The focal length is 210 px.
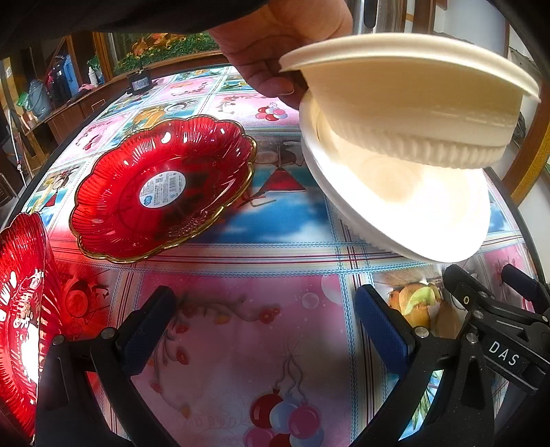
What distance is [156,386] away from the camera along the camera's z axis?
7.8cm

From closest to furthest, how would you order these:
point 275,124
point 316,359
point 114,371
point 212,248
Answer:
point 114,371 < point 316,359 < point 212,248 < point 275,124

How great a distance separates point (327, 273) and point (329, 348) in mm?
45

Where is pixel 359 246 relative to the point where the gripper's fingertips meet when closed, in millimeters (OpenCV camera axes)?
(63, -21, 0)

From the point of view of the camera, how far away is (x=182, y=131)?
0.600 ft

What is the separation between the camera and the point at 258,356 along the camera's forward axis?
0.09 meters

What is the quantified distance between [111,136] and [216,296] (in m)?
0.30

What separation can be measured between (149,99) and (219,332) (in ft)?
1.45

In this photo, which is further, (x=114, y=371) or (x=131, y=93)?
(x=131, y=93)

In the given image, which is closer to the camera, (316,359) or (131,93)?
(316,359)

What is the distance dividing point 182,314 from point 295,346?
0.06 meters

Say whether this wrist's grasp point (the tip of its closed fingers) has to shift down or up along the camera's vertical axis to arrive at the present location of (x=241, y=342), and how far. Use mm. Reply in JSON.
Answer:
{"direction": "down", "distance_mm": 26}

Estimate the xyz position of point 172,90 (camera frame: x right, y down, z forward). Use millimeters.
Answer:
(-193, -284, 349)

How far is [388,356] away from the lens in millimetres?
63

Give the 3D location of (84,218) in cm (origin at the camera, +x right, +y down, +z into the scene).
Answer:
(-15.3, -0.6, 13.2)

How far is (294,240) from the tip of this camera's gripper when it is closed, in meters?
0.03

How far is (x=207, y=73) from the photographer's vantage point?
40.9 centimetres

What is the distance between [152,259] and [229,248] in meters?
0.05

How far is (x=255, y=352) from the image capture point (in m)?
0.09

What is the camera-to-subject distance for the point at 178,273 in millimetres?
120

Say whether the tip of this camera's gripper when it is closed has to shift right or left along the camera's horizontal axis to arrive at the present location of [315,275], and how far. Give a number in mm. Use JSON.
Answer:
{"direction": "right", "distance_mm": 30}

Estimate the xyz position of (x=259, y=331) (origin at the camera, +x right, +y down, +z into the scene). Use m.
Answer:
(-0.003, 0.055, 0.101)

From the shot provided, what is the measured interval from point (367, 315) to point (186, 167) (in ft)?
0.58

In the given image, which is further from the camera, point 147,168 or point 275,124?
point 275,124

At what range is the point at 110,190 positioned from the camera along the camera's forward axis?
155mm

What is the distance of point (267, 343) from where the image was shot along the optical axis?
9.7 cm

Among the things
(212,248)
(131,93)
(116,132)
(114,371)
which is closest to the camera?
(114,371)
